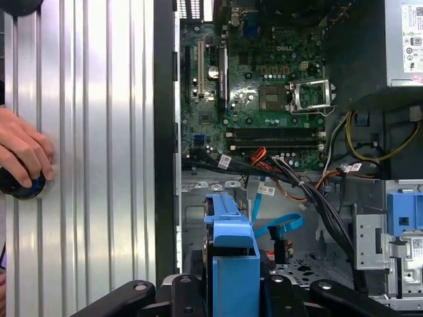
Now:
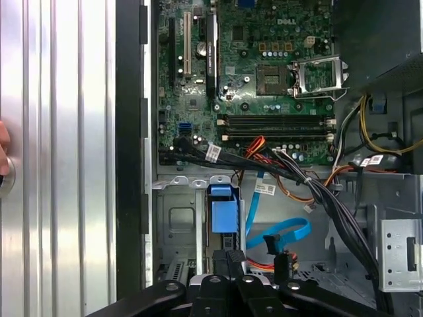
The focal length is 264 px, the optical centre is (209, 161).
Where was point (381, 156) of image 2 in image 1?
[360, 164]
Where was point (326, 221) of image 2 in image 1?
[316, 217]
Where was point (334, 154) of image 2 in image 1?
[324, 160]
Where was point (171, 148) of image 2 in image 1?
[187, 156]
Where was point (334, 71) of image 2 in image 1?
[324, 91]
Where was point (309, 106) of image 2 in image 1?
[303, 120]
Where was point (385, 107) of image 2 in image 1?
[368, 120]
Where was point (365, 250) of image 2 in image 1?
[346, 240]
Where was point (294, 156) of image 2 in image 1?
[290, 163]
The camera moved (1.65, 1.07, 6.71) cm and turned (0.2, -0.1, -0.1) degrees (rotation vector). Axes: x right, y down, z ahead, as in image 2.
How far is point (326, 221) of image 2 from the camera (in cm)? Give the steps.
Match in image 1: (316, 217)
Lens distortion: small
With the camera's turn undone = (316, 217) rotated by (-0.2, 0.1, 0.1) degrees = (317, 218)
Disparity in x = 317 − 326 = -9 px, too small to triangulate
Depth ≈ 37.8 cm
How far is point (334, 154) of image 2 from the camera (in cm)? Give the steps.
Match in image 1: (324, 160)
Lens distortion: small
With the camera's turn undone = (324, 160) rotated by (-0.2, 0.1, 0.1) degrees = (325, 161)
Disparity in x = 325 − 334 = -9 px, too small to triangulate
Depth ≈ 36.0 cm
